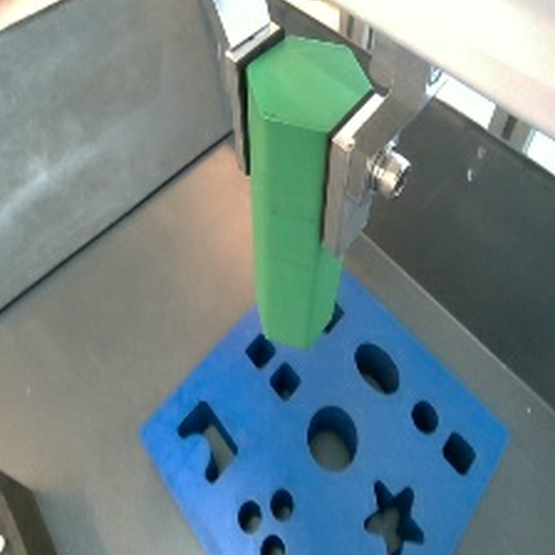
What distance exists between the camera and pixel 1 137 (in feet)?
1.350

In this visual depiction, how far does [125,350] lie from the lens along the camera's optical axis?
42.9 cm

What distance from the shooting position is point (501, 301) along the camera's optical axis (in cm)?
38.4

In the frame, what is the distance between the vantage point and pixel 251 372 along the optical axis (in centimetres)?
36.0

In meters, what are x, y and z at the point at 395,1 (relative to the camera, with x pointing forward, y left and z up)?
(0.072, -0.022, 0.039)

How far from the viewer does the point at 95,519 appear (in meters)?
0.353

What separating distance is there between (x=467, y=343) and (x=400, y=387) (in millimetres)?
124

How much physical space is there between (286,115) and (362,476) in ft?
0.876

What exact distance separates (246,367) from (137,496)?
0.447 ft

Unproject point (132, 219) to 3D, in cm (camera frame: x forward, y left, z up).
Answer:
(51.6, 19.4, 5.9)

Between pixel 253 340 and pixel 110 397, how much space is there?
0.534 ft

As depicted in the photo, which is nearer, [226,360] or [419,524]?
[419,524]

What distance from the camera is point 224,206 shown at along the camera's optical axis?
0.522m

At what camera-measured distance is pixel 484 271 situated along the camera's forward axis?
0.385 m

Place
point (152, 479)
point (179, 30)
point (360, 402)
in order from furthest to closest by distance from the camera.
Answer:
point (179, 30) > point (152, 479) > point (360, 402)

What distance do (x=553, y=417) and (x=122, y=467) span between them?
42.8 centimetres

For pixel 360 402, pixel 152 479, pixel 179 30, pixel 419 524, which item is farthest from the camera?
pixel 179 30

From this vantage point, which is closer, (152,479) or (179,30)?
(152,479)

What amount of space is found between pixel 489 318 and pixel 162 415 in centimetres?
33.5

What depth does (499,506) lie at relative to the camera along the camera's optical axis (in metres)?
0.350

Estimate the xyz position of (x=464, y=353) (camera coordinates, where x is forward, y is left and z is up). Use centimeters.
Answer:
(41.9, -20.3, -6.2)

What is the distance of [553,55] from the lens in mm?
56

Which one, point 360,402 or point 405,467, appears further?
point 360,402
